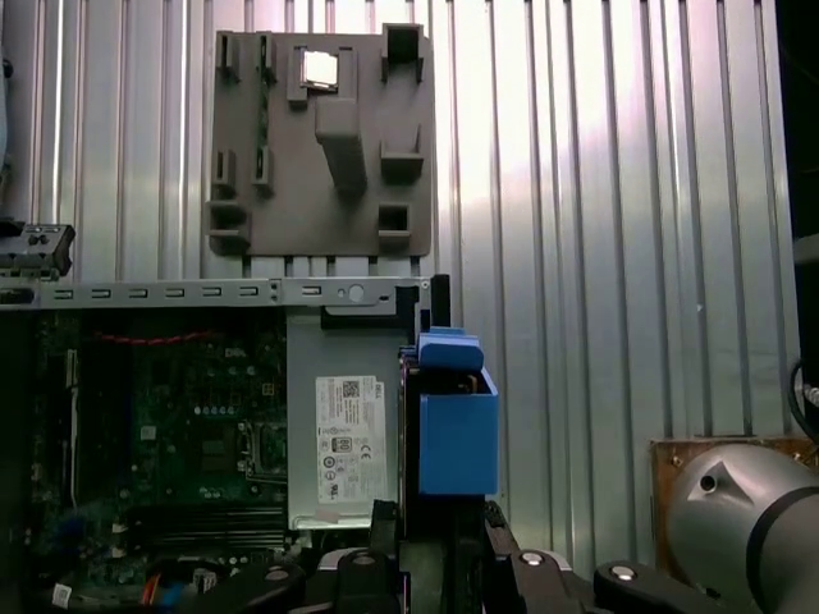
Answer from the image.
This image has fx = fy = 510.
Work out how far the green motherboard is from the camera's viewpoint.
approximately 44.4 cm
